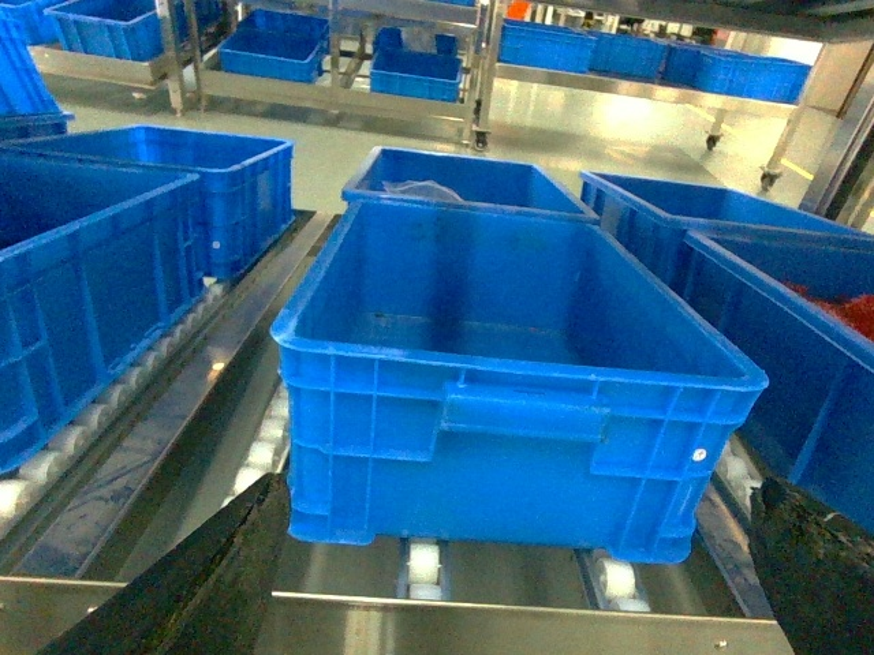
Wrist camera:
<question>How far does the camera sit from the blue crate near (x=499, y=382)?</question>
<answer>33.4 centimetres</answer>
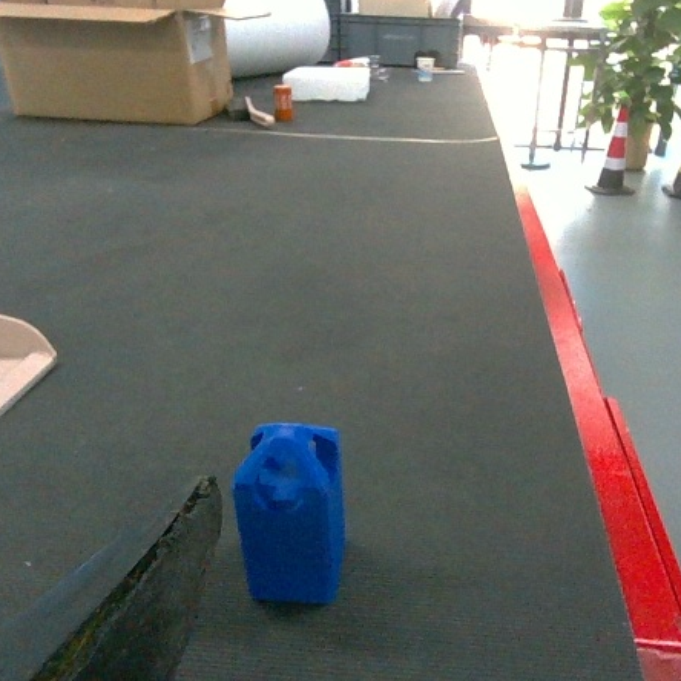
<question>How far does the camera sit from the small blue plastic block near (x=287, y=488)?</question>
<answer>28.8 centimetres</answer>
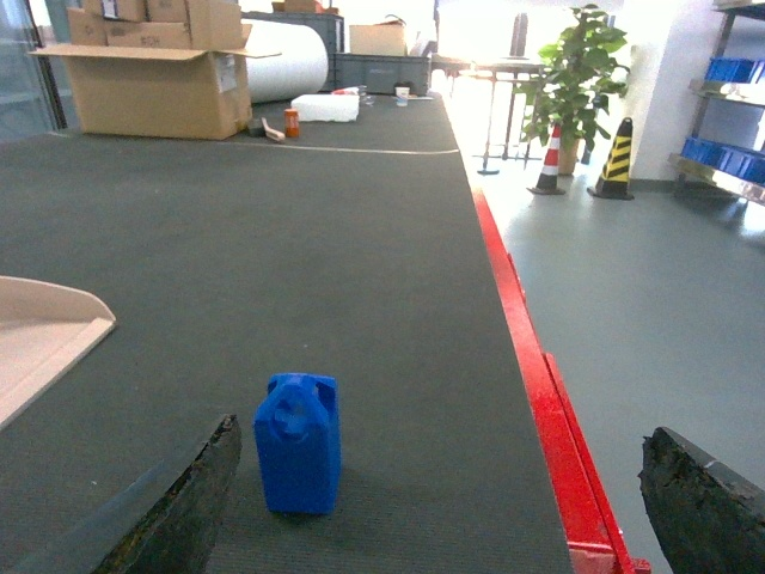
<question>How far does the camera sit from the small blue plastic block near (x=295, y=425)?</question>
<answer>28.6 centimetres</answer>
